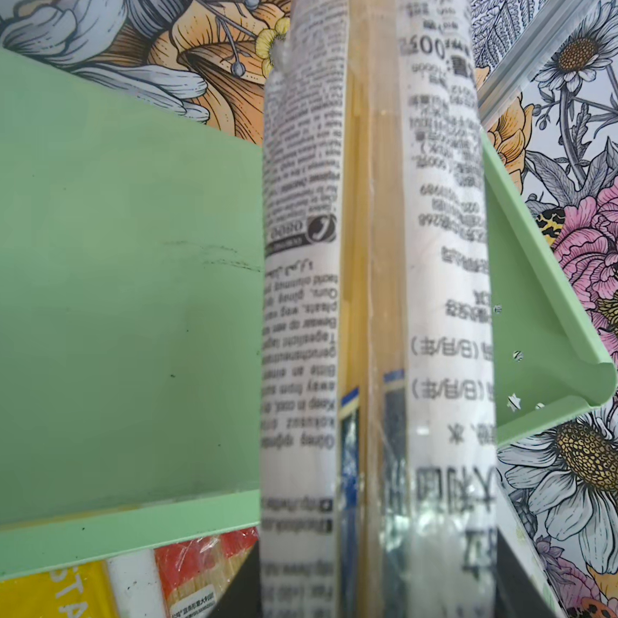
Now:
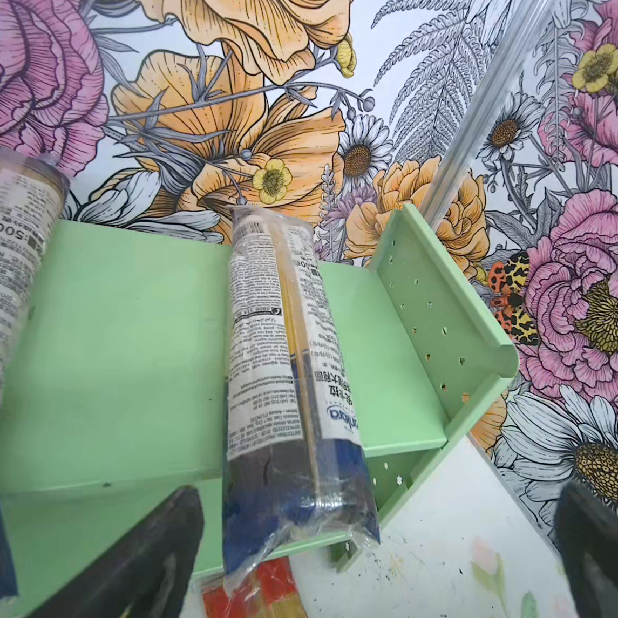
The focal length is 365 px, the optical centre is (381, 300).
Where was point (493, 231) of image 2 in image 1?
[530, 177]
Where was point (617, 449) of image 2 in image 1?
[604, 435]
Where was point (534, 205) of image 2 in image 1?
[588, 156]
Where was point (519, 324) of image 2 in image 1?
hidden
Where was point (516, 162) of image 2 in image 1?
[581, 96]
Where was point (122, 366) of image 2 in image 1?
[29, 306]
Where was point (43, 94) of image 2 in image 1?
out of view
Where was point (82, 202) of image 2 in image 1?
[4, 16]
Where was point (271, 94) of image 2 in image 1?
out of view
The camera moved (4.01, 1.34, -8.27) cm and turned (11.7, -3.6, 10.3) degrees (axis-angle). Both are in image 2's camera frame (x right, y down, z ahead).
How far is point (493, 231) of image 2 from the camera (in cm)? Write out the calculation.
Same point in image 1: (530, 177)
Lens distortion: small, but non-square pixels can throw off triangulation
Depth ≈ 67.7 cm
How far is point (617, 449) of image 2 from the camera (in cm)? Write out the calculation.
Same point in image 1: (604, 435)
Lens distortion: small, but non-square pixels can throw off triangulation
Depth ≈ 55.6 cm
